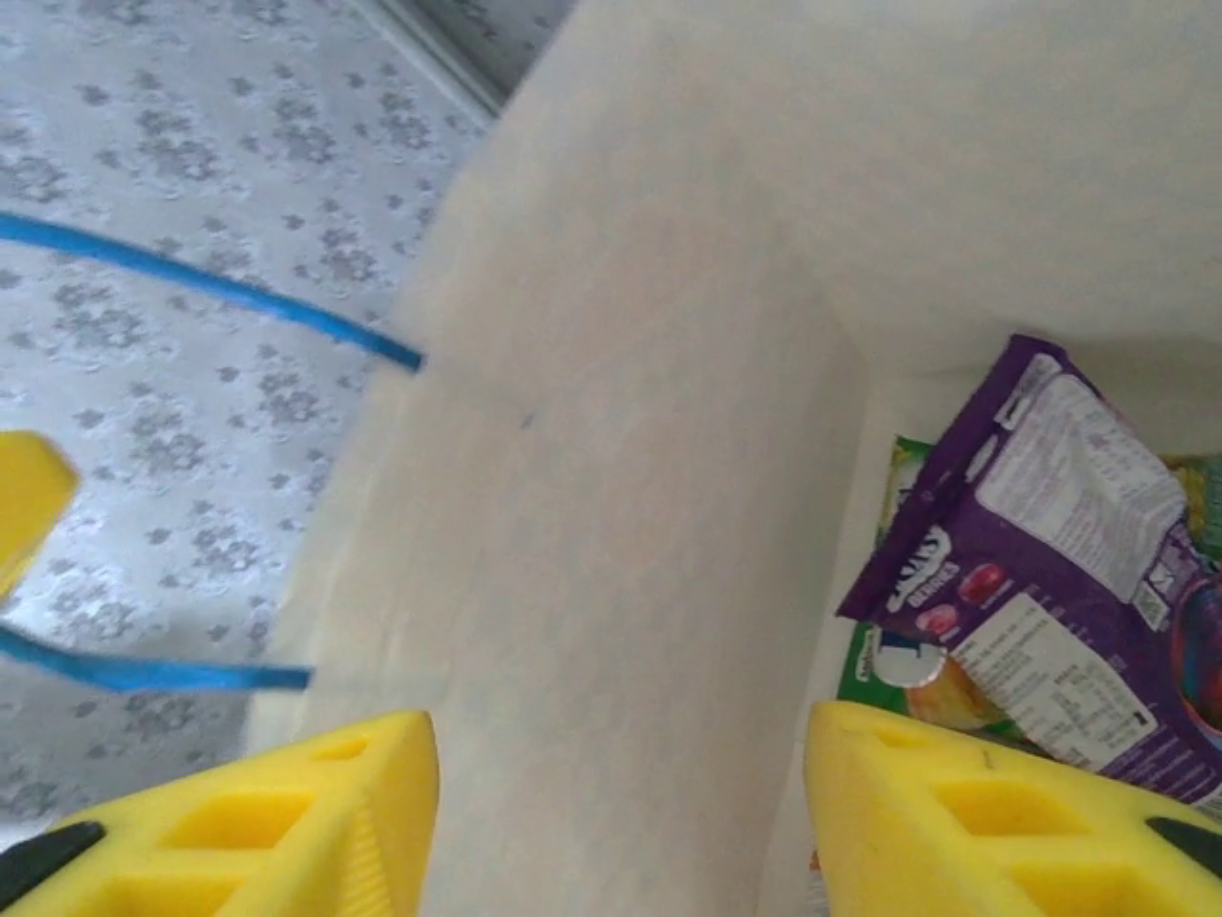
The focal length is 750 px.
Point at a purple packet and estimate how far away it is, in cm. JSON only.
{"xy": [1070, 554], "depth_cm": 25.3}
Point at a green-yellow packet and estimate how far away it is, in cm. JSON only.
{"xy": [913, 669], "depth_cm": 31.5}
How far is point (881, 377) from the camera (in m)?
0.365
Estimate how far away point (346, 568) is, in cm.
17.1
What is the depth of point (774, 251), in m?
0.264
